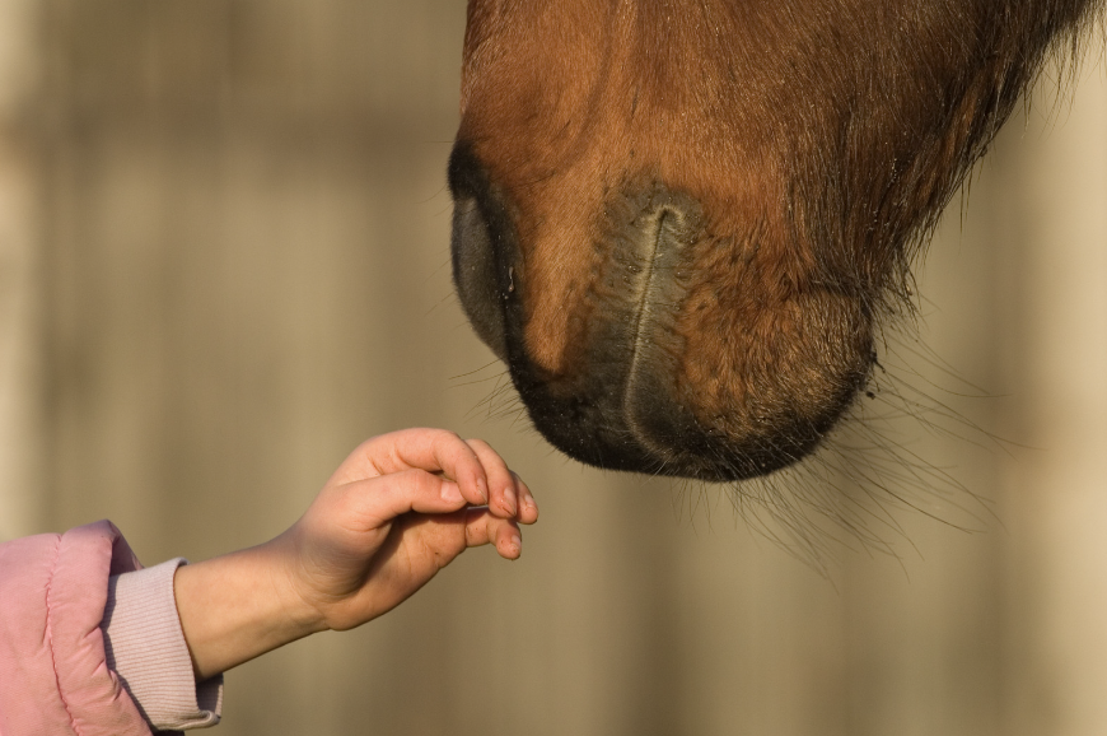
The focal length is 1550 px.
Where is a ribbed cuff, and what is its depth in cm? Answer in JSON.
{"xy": [157, 651], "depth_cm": 66.6}
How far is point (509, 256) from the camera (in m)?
0.647
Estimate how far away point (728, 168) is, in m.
0.628
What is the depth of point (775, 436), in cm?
65.7
